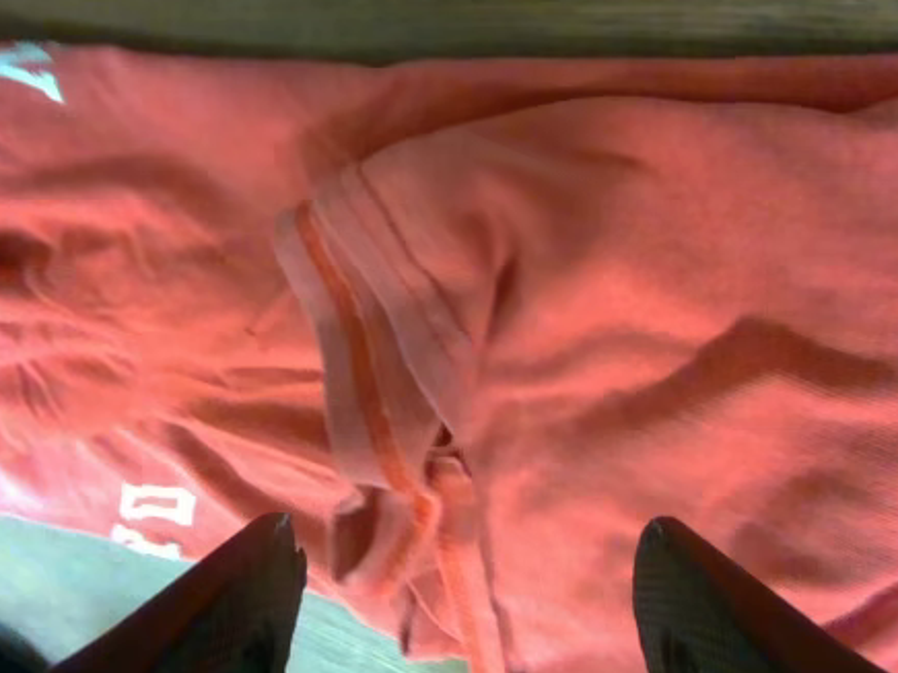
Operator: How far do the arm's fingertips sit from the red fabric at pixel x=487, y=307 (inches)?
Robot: Looks like 3.1 in.
